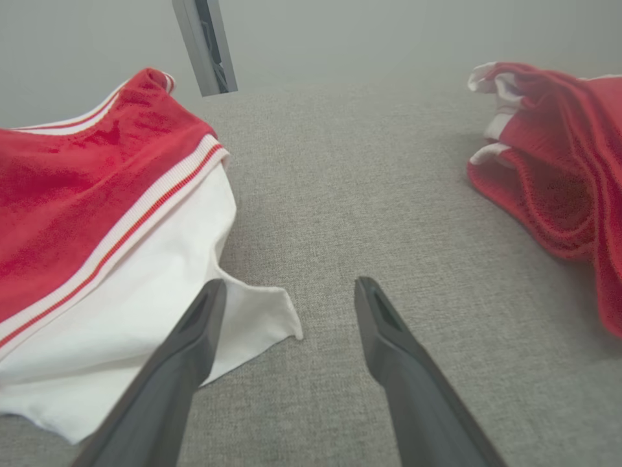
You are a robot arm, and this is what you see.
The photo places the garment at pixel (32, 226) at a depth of 132 mm.
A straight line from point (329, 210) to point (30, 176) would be 146 mm long.
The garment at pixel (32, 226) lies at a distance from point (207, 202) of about 84 mm.
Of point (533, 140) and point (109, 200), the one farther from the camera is point (533, 140).
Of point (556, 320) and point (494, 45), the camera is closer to point (556, 320).
